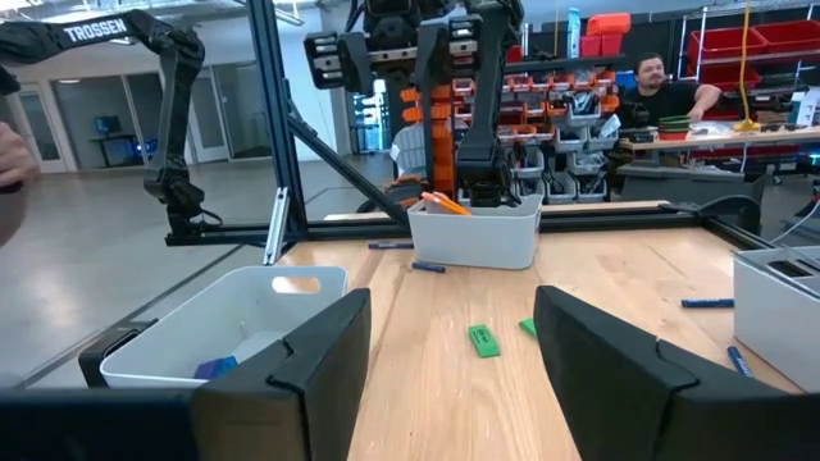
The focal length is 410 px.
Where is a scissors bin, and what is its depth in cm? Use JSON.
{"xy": [488, 238], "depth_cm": 58.7}
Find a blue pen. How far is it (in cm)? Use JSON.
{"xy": [733, 351], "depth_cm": 36.7}
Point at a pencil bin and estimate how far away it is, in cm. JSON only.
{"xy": [246, 311], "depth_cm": 46.7}
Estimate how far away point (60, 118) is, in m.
4.714
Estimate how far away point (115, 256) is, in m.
3.457
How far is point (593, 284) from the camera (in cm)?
52.6
